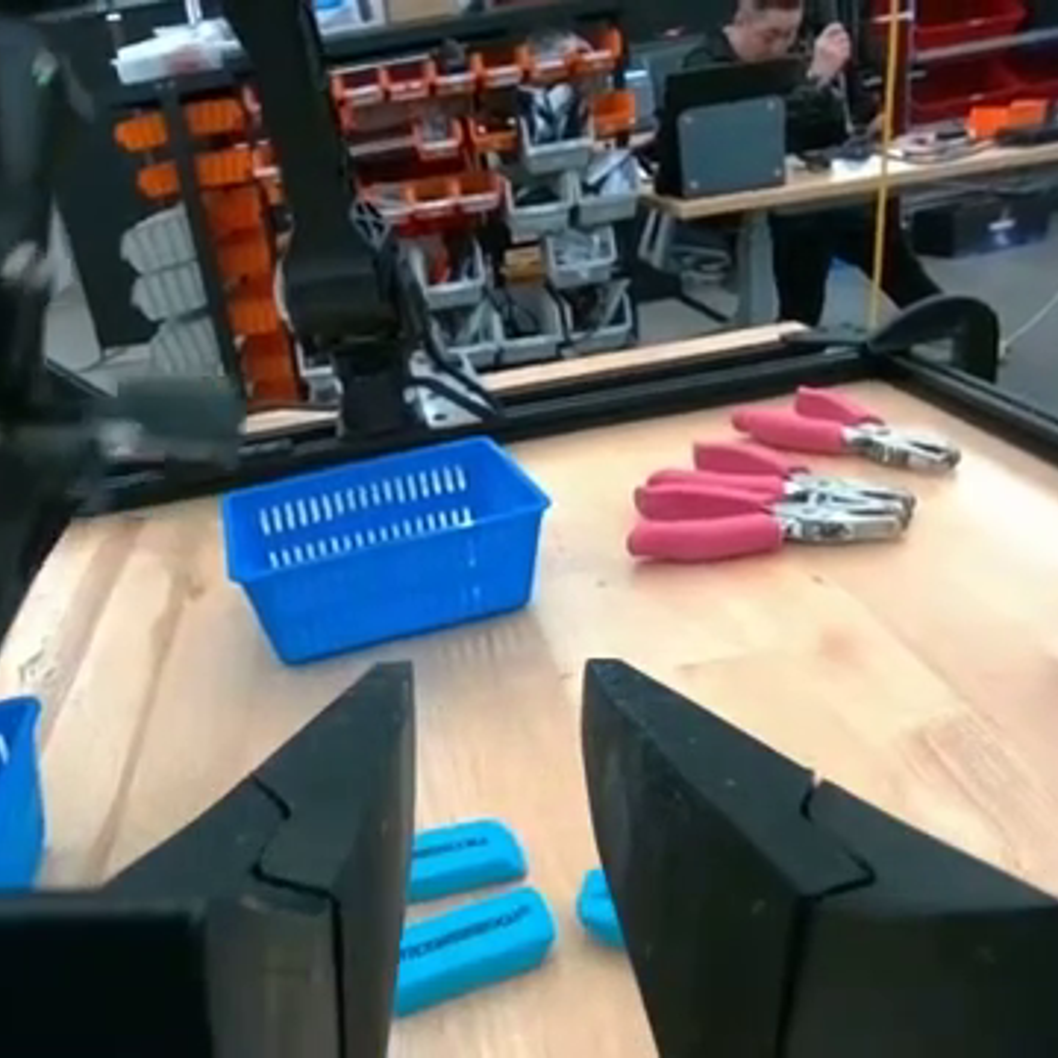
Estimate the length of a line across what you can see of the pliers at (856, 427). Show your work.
True size ≈ 12.2 cm
Opposite edges: (742, 410), (948, 442)
Size in the image = √((948 - 742)² + (442 - 410)²) = 208 px
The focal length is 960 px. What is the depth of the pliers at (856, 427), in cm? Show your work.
Depth = focal length × true size / size in the image = 960 × 12.2 / 208 = 56.3 cm
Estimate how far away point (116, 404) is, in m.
0.271
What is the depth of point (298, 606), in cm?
43.7
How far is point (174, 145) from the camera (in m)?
2.473
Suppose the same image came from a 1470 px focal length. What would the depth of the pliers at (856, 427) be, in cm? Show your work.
Depth = focal length × true size / size in the image = 1470 × 12.2 / 208 = 86.2 cm
